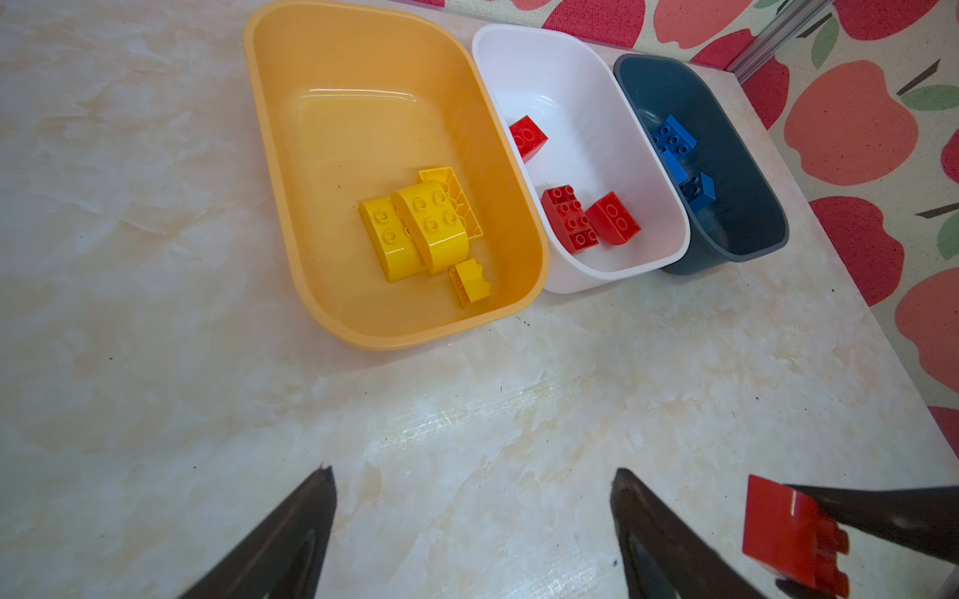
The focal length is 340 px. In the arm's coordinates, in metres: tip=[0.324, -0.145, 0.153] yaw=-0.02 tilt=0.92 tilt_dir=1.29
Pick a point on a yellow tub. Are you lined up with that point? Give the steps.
Yellow tub: pixel (374, 107)
Spot straight below the gripper: (399, 466)
Offset right in the picture ≈ -0.045 m
Offset up in the picture ≈ 0.276 m
Picture right, in the arm's axes = (cos(yaw), sin(yaw)) = (cos(-0.02), sin(-0.02)) = (1.000, -0.020)
Picture up, in the arm's axes = (-sin(yaw), cos(yaw)) = (0.020, 1.000)
Move = offset right × picture right + offset up × picture up = -0.045 × (1.000, -0.020) + 0.276 × (0.020, 1.000) = (-0.039, 0.277) m
Goal = tip + move = (0.324, -0.145) + (-0.039, 0.277) = (0.285, 0.132) m
Length of the move = √((-0.039)² + 0.277²) = 0.280 m
Lined up (within 0.02 m)? 0.280 ≥ 0.02, so no
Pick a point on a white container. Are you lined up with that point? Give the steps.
White container: pixel (547, 78)
Spot straight below the gripper: (399, 466)
Offset right in the picture ≈ 0.129 m
Offset up in the picture ≈ 0.360 m
Picture right, in the arm's axes = (cos(yaw), sin(yaw)) = (cos(-0.02), sin(-0.02)) = (1.000, -0.020)
Picture up, in the arm's axes = (-sin(yaw), cos(yaw)) = (0.020, 1.000)
Move = offset right × picture right + offset up × picture up = 0.129 × (1.000, -0.020) + 0.360 × (0.020, 1.000) = (0.136, 0.357) m
Goal = tip + move = (0.324, -0.145) + (0.136, 0.357) = (0.460, 0.212) m
Length of the move = √(0.136² + 0.357²) = 0.382 m
Lined up (within 0.02 m)? 0.382 ≥ 0.02, so no
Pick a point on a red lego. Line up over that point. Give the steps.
Red lego: pixel (611, 219)
Spot straight below the gripper: (399, 466)
Offset right in the picture ≈ 0.192 m
Offset up in the picture ≈ 0.206 m
Picture right, in the arm's axes = (cos(yaw), sin(yaw)) = (cos(-0.02), sin(-0.02)) = (1.000, -0.020)
Picture up, in the arm's axes = (-sin(yaw), cos(yaw)) = (0.020, 1.000)
Move = offset right × picture right + offset up × picture up = 0.192 × (1.000, -0.020) + 0.206 × (0.020, 1.000) = (0.196, 0.202) m
Goal = tip + move = (0.324, -0.145) + (0.196, 0.202) = (0.520, 0.057) m
Length of the move = √(0.196² + 0.202²) = 0.281 m
Lined up to begin with (within 0.02 m)? 0.281 ≥ 0.02, so no
